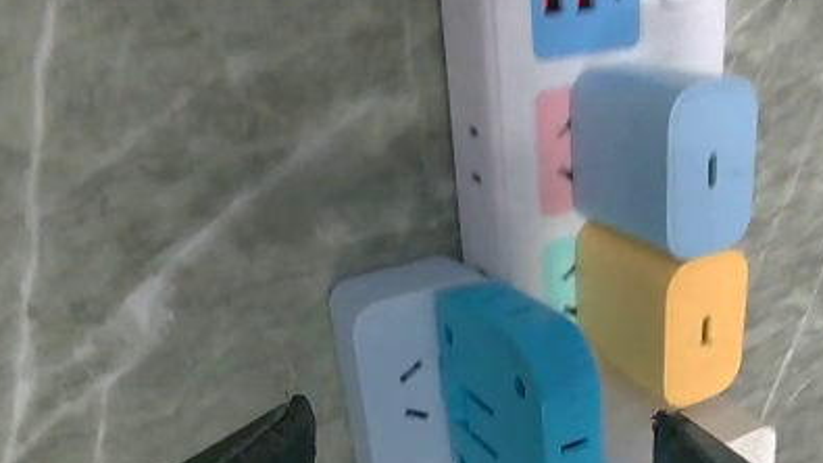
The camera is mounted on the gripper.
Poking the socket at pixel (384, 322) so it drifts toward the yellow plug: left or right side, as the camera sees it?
Left
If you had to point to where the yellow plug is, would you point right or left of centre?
Right
